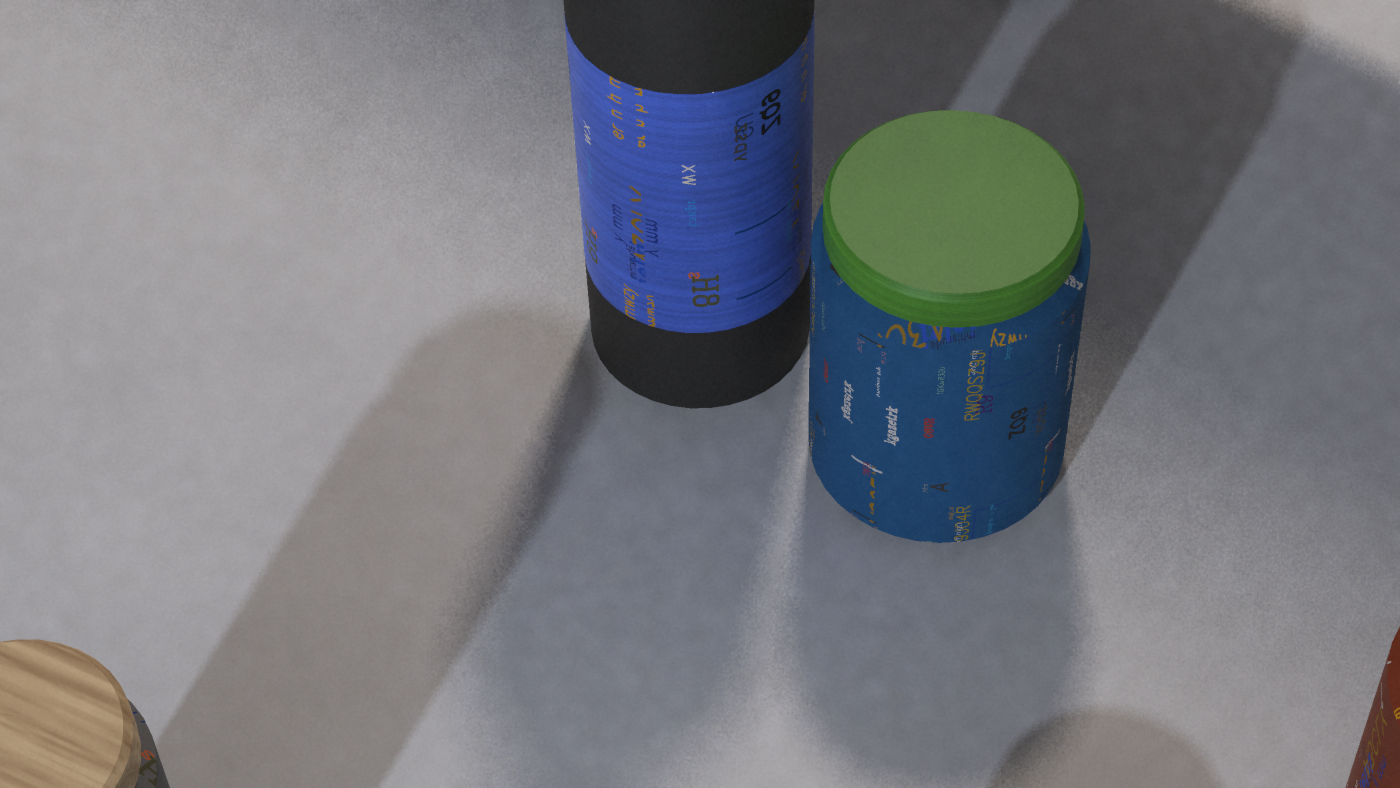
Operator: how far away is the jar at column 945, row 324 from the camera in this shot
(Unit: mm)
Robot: 795 mm
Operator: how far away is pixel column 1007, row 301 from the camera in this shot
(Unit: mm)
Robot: 791 mm
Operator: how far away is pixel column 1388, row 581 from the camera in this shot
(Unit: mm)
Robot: 869 mm
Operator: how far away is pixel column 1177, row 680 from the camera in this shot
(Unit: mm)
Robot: 848 mm
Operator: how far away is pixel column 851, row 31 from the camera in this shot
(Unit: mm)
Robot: 1031 mm
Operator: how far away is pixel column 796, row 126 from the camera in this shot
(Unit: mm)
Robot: 838 mm
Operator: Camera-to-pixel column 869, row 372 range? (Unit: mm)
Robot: 821 mm
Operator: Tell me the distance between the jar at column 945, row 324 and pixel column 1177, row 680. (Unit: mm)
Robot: 144 mm
